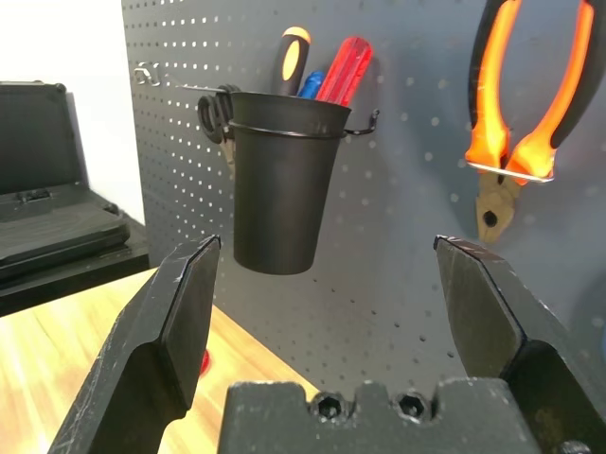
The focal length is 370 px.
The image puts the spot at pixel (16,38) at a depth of 1162 millimeters.
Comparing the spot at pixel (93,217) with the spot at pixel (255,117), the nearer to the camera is the spot at pixel (255,117).
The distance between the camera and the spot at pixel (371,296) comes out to 326 millimeters.
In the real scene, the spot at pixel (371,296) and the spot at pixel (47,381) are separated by 361 millimeters, point to point.
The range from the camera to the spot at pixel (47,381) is 401 millimeters.
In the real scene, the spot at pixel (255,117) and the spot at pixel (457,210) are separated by 149 millimeters, point to point.
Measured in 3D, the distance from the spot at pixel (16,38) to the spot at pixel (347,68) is 1375 millimeters.
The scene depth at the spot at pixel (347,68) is 263 millimeters.
